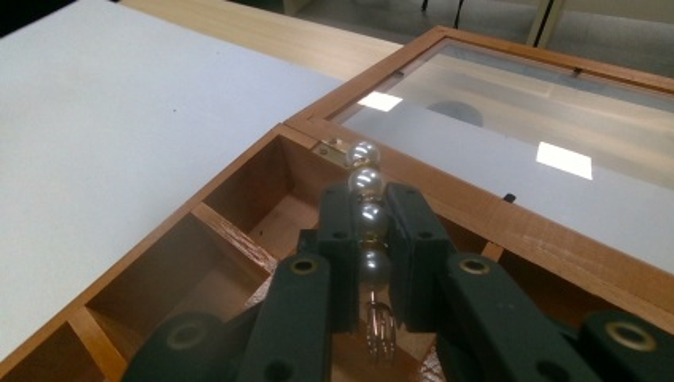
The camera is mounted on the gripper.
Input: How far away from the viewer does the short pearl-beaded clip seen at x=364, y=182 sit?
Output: The z-distance from the camera to the short pearl-beaded clip seen at x=364, y=182 is 9.5 cm.
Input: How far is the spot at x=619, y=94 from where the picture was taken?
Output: The spot at x=619, y=94 is at a depth of 23.9 cm.
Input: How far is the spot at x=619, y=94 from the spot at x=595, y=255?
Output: The vector from the spot at x=619, y=94 to the spot at x=595, y=255 has a length of 16.8 cm.
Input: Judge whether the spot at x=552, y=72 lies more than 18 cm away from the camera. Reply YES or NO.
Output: YES
